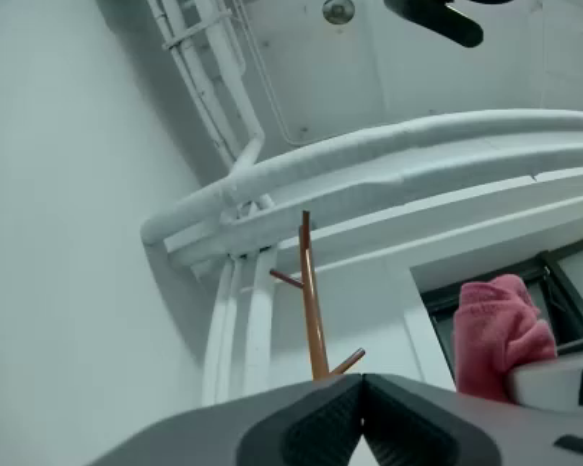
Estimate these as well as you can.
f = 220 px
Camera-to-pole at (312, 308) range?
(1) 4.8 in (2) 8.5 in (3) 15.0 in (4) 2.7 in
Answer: 3
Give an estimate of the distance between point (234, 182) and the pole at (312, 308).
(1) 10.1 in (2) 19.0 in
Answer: 2
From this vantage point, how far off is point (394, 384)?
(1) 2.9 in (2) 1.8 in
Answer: 1
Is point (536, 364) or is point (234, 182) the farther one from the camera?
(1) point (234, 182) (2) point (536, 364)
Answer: 1
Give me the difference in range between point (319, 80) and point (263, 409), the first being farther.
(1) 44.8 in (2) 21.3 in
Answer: 1
